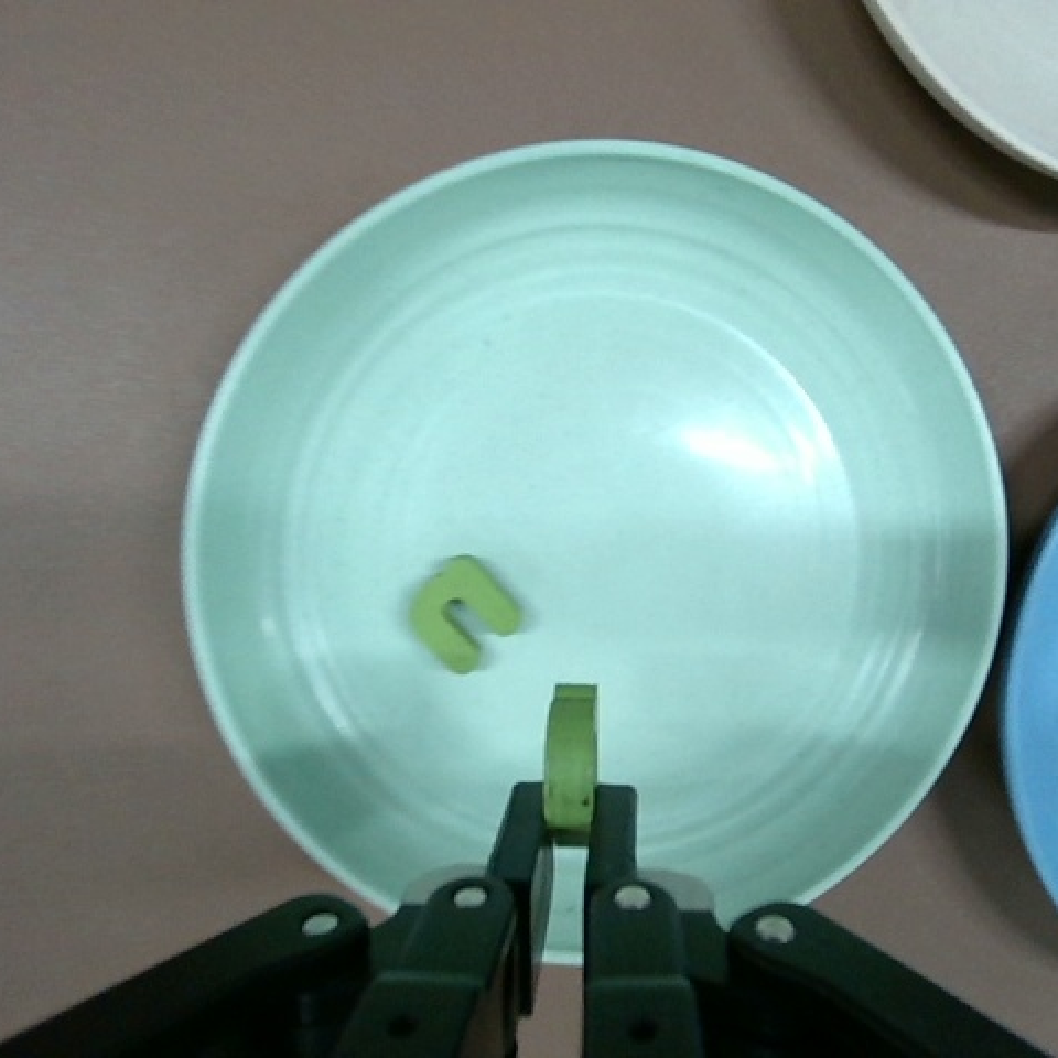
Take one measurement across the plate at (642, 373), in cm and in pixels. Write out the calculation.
True size ≈ 19.7 cm
Opposite edges: (185, 512), (1006, 543)
Size in pixels = √((1006 - 185)² + (543 - 512)²) = 822 px
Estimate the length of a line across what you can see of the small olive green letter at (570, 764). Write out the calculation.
True size ≈ 2.8 cm
Opposite edges: (566, 845), (575, 684)
Size in pixels = √((575 - 566)² + (845 - 684)²) = 161 px
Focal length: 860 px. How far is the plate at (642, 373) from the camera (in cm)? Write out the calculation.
Distance from the camera = focal length × true size / size in pixels = 860 × 19.7 / 822 = 20.6 cm
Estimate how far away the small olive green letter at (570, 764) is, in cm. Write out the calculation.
Distance from the camera = focal length × true size / size in pixels = 860 × 2.8 / 161 = 15.0 cm
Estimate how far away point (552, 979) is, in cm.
23.8
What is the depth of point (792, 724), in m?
0.235
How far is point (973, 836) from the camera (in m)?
0.254
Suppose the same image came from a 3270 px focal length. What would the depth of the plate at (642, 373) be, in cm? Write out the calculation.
Distance from the camera = focal length × true size / size in pixels = 3270 × 19.7 / 822 = 78.4 cm
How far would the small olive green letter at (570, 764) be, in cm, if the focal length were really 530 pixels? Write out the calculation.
Distance from the camera = focal length × true size / size in pixels = 530 × 2.8 / 161 = 9.2 cm
